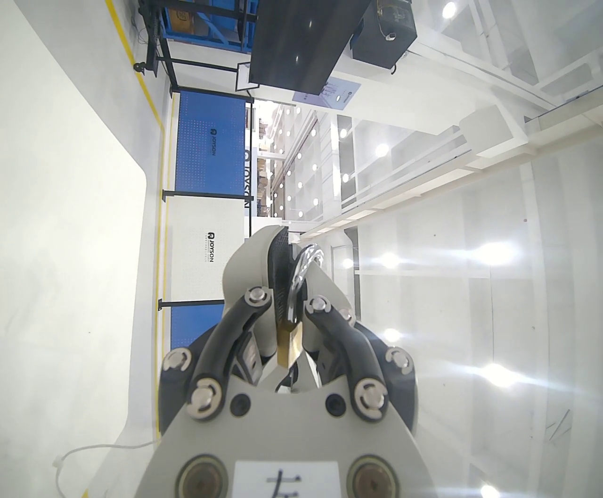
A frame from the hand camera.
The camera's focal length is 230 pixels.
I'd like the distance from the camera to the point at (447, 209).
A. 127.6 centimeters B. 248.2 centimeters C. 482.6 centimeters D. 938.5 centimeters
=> C
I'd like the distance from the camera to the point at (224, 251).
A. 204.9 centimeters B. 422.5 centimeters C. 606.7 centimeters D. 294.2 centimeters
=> D
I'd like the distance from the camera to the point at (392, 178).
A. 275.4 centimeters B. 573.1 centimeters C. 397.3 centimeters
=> B
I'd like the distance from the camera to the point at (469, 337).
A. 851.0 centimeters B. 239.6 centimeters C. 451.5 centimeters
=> C
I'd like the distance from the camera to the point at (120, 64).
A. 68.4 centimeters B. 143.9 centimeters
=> B
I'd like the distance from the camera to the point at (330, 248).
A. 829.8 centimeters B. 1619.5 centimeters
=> A
